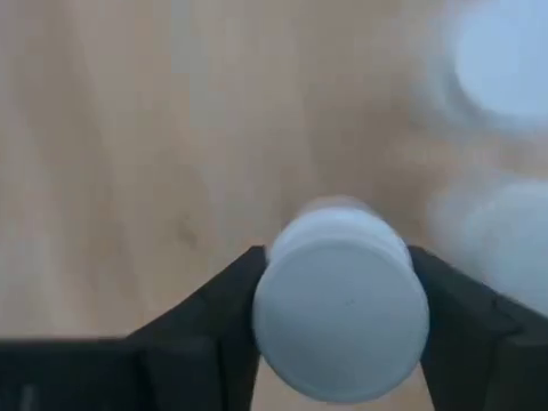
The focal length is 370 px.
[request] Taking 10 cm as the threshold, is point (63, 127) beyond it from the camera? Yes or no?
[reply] yes
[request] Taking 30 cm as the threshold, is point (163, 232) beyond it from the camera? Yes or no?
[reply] no
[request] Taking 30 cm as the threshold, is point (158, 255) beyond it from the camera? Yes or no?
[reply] no
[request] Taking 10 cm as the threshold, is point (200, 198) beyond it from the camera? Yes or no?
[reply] yes
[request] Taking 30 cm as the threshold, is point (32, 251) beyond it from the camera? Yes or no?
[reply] no
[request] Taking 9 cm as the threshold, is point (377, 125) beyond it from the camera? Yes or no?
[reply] yes
